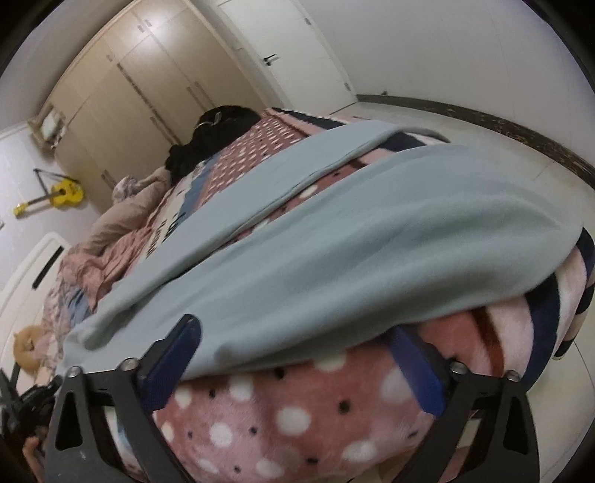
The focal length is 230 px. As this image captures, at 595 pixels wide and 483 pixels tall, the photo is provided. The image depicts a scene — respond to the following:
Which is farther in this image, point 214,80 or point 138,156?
point 138,156

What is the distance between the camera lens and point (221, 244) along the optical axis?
0.24 metres

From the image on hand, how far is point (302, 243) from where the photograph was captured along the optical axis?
0.16 metres

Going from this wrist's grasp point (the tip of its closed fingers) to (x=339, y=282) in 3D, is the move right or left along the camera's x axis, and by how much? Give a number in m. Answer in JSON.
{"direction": "right", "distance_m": 0.024}

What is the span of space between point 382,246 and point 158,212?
90.5 centimetres

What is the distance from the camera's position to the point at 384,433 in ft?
0.25

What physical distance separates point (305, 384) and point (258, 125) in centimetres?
94.1

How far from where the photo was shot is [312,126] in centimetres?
39.5

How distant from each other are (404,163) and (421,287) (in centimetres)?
10.0

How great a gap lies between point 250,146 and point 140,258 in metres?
0.41

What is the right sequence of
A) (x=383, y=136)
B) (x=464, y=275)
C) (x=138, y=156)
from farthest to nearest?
1. (x=138, y=156)
2. (x=383, y=136)
3. (x=464, y=275)

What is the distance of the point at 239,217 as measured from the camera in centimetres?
24.5

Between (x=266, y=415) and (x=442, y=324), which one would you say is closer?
(x=442, y=324)

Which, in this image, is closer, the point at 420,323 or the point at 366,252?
the point at 420,323

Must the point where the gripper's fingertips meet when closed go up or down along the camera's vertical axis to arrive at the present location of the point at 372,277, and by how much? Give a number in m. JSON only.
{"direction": "up", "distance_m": 0.025}

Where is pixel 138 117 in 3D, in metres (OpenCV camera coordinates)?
(-1.401, -1.233, 1.467)

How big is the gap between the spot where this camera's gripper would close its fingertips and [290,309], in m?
0.008

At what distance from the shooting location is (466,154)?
0.413 ft

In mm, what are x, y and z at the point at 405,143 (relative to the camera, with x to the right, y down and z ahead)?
(104, -100, 175)

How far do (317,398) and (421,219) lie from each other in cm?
10.9

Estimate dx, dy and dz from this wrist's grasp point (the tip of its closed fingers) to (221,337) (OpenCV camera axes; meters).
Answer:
(-0.046, 0.018, 0.006)

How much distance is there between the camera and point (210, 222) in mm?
287

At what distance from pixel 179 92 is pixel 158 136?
1.482 feet

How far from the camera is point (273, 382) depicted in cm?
11.8

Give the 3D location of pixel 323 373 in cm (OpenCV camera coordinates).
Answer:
(1.7, 6.4, 10.9)

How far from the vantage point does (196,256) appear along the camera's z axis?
24.8cm

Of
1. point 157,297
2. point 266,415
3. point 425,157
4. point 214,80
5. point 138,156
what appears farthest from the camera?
point 138,156
